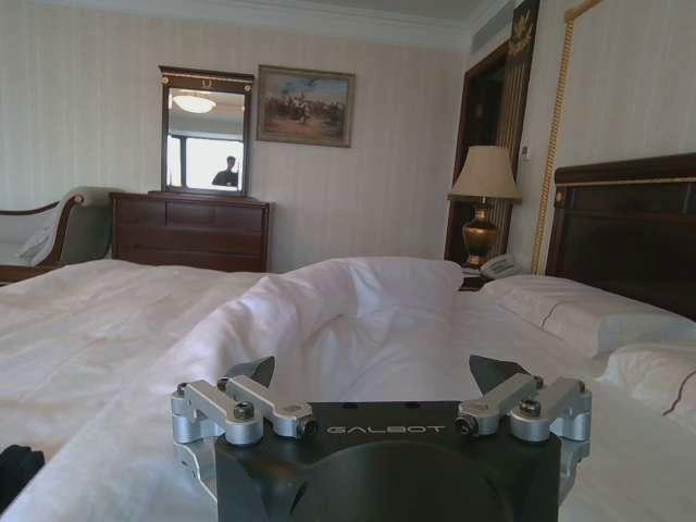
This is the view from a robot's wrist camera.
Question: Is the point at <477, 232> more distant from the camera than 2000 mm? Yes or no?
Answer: yes

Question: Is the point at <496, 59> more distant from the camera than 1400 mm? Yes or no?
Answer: yes

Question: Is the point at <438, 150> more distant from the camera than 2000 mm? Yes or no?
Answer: yes

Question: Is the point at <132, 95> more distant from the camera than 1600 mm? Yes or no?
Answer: yes

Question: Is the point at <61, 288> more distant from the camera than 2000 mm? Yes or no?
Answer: no

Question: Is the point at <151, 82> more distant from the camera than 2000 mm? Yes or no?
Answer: yes

